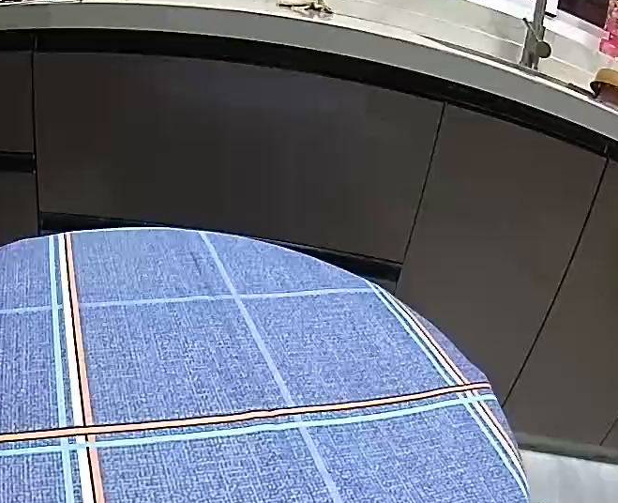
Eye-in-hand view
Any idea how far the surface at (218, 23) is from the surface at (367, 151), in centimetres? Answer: 31.2 cm
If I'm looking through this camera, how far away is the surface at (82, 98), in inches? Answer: 35.2 in
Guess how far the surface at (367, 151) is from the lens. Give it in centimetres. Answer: 95.8 cm
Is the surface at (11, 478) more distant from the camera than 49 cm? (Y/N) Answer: N
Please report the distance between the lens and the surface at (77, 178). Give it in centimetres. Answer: 95.6 cm
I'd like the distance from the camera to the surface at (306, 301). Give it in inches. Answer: 21.5 in
